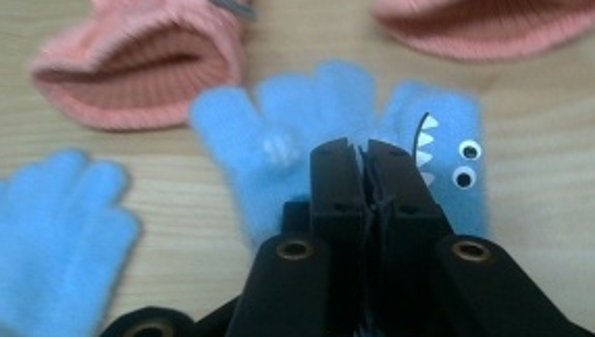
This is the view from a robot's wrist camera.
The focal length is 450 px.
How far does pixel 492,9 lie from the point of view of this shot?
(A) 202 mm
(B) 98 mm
A
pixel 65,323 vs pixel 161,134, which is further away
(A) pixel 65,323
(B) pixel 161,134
B
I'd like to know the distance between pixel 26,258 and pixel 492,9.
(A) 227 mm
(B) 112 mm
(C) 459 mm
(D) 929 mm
A
